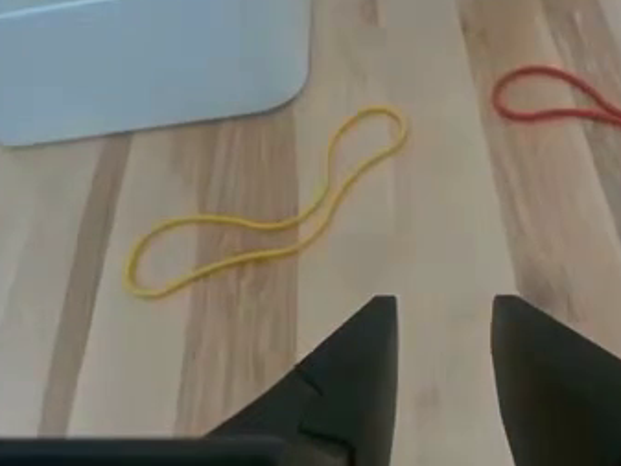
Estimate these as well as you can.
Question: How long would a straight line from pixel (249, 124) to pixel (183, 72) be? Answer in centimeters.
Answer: Approx. 4.1 centimeters

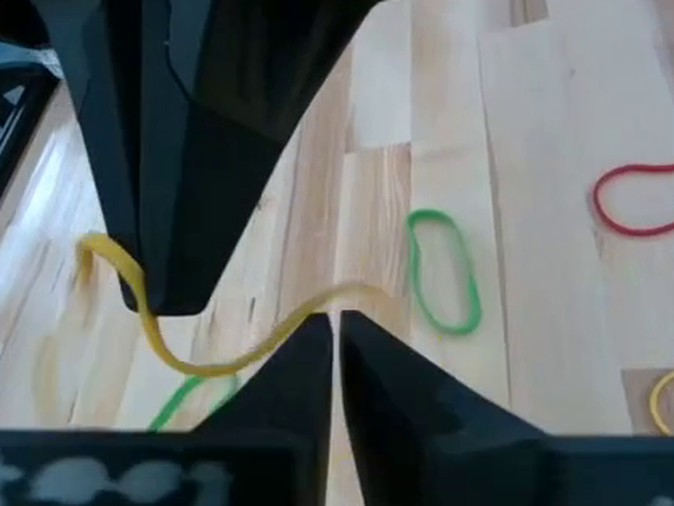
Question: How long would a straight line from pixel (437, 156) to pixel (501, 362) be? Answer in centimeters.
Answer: Approx. 12.9 centimeters

